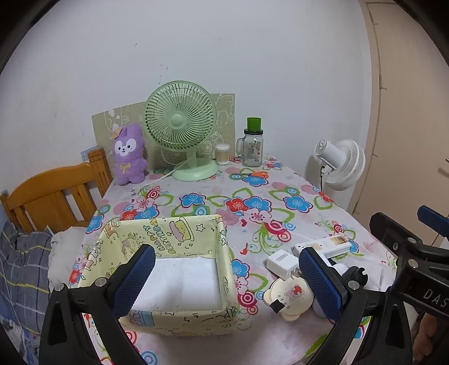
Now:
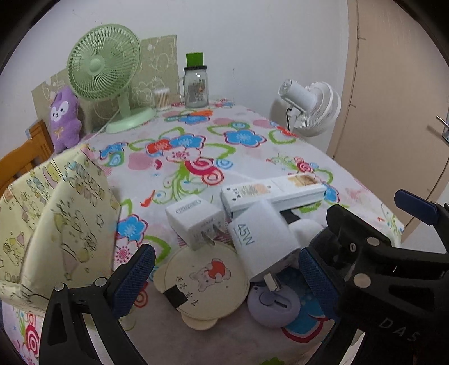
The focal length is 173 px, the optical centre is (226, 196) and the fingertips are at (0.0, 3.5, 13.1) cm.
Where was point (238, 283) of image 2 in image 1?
[308, 296]
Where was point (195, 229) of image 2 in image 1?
[289, 270]
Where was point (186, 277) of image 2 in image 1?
[282, 295]
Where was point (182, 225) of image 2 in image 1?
[283, 268]
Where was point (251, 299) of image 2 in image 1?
[315, 304]
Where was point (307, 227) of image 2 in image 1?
[340, 268]
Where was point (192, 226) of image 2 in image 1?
[289, 268]
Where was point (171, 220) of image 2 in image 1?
[270, 265]
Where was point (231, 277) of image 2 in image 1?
[304, 293]
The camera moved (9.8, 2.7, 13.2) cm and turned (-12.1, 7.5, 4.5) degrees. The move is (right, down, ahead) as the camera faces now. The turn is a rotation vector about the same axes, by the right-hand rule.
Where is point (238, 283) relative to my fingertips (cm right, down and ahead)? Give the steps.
Match in image 1: (308, 296)
Lens distortion: too large to triangulate
Depth by eye ~ 12.8 cm
Right of the camera ~ 1.0 cm
Down from the camera ~ 7.1 cm
From the fingertips = (right, down, depth) - fingertips = (1.0, 7.1, 12.8) - (0.0, 3.5, 13.1) = (1.0, 3.6, -0.3) cm
If I closed now, would that point be between the fingertips? no
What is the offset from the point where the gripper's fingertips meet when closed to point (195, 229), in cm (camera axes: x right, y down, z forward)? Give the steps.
Match in image 1: (289, 270)
Lens distortion: too large to triangulate
Depth by eye ~ 14.0 cm
Right of the camera = (x - centre x) * depth / focal length = (195 - 226) * 14.0 / 173 = -2.5 cm
Down from the camera = (y - centre y) * depth / focal length = (229 - 196) * 14.0 / 173 = 2.7 cm
From the fingertips = (right, down, depth) - fingertips = (-2.5, 2.7, 14.0) - (0.0, 3.5, 13.1) = (-2.5, -0.8, 0.9) cm
If I closed now, would that point be between the fingertips? maybe
